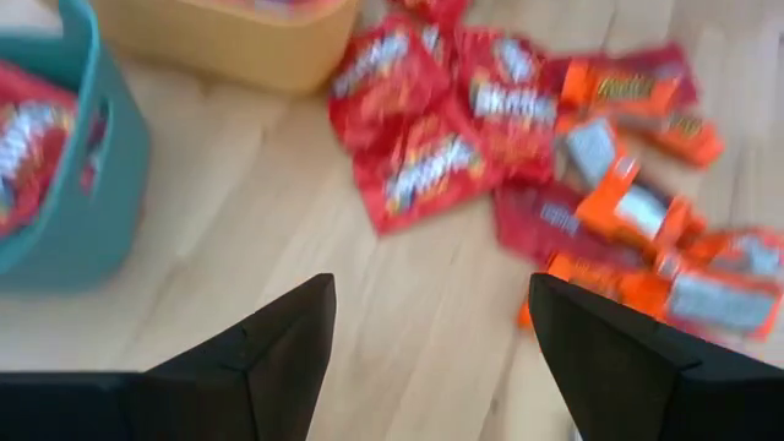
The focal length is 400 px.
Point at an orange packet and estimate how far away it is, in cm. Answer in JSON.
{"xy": [600, 87], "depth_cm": 27.5}
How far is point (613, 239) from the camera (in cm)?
24.2
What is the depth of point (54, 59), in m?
0.21
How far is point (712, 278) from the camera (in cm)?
23.1
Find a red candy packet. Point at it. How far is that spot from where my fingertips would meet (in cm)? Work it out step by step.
Where the fingertips would meet: at (432, 293), depth ≈ 11.0 cm
Red candy packet: at (431, 170), depth ≈ 24.3 cm
Forward = object depth - fingertip depth = 24.3 - 11.0 = 13.3 cm
Right of the fingertips ≈ 1.2 cm
Down from the fingertips ≈ -5.2 cm
Straight-line distance = √(forward² + right² + down²) = √(13.3² + 1.2² + (-5.2)²) = 14.3 cm
